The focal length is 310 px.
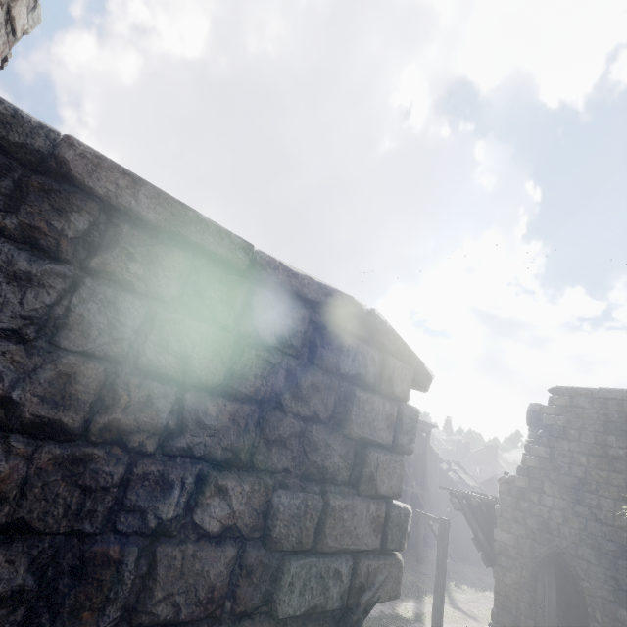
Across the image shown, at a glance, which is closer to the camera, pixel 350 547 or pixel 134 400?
pixel 134 400

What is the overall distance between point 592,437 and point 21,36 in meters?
18.9

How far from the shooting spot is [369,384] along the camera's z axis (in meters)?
2.92

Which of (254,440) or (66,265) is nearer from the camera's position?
(66,265)

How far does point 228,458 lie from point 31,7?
27.4 feet

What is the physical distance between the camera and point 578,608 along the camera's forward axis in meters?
13.6

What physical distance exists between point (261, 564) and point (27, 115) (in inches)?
117

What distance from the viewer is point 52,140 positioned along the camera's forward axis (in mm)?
1678

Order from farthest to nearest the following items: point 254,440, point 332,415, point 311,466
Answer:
1. point 332,415
2. point 311,466
3. point 254,440

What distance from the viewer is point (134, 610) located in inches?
64.9

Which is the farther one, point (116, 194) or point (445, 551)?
point (445, 551)

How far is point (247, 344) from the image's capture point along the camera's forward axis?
7.34 ft

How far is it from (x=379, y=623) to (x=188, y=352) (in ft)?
55.7

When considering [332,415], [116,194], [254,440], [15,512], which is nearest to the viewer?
[15,512]

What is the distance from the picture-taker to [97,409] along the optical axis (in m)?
1.67

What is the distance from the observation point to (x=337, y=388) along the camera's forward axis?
2.69 metres

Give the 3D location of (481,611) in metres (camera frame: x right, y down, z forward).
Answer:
(9.68, 17.19, 18.06)

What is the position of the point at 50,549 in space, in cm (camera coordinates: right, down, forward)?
(-125, 112, 149)

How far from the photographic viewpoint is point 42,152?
1.65m

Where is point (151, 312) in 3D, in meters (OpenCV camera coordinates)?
(-0.98, -0.01, 1.89)

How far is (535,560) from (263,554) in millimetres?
14145

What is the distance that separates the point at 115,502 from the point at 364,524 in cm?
192

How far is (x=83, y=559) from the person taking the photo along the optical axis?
155 centimetres
